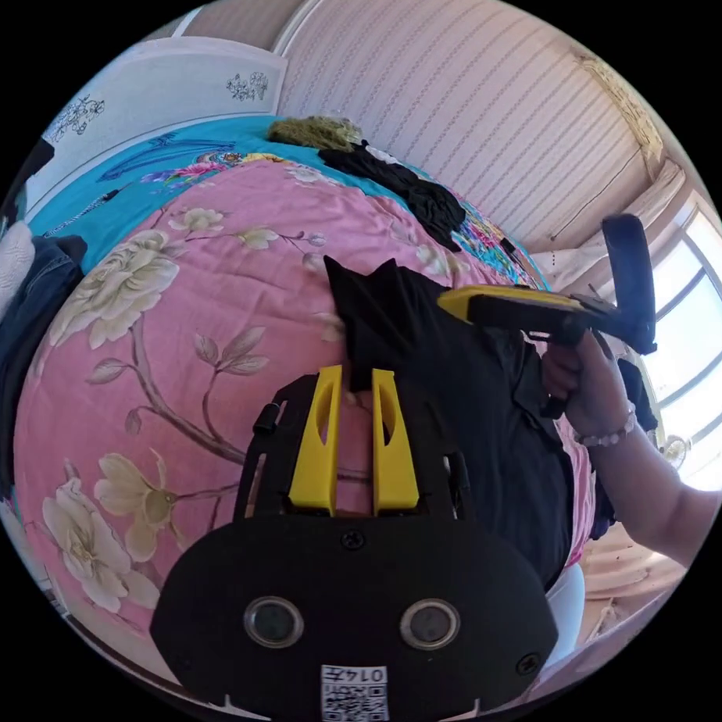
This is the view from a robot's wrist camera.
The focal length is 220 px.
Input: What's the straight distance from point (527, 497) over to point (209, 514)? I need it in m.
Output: 0.36 metres
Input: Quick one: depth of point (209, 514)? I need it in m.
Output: 0.10 metres
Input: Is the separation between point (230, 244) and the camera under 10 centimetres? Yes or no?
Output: no
